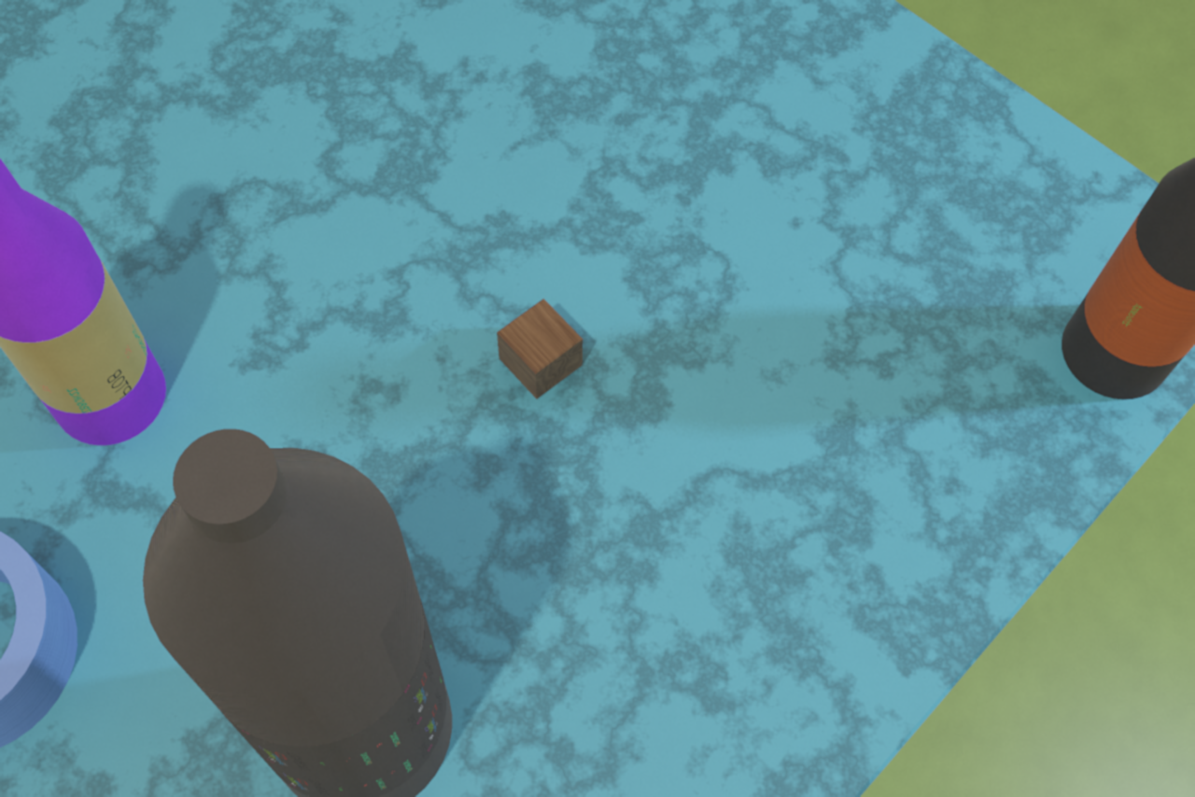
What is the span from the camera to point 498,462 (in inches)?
29.77

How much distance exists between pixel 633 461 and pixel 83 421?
0.929 feet

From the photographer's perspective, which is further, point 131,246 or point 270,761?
point 131,246

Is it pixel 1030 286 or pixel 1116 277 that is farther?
pixel 1030 286

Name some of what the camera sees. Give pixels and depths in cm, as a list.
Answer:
- bottle [300,616]: 45.0 cm

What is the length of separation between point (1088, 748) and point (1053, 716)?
4.5 cm

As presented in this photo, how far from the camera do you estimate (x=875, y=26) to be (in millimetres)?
891

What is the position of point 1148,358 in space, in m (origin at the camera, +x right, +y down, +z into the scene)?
(0.284, -0.020, 0.737)

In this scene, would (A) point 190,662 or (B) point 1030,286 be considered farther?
(B) point 1030,286

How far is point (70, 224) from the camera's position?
641 mm

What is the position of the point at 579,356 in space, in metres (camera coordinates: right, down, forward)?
(-0.010, -0.023, 0.768)

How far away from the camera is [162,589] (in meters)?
0.462

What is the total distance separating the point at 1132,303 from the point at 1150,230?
4.8 cm

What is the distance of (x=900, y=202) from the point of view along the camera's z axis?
2.735 feet

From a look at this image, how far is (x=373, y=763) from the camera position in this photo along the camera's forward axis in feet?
1.927

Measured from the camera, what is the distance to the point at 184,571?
1.461 ft

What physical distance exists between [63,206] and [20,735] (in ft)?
0.999

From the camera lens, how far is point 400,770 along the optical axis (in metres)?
0.621
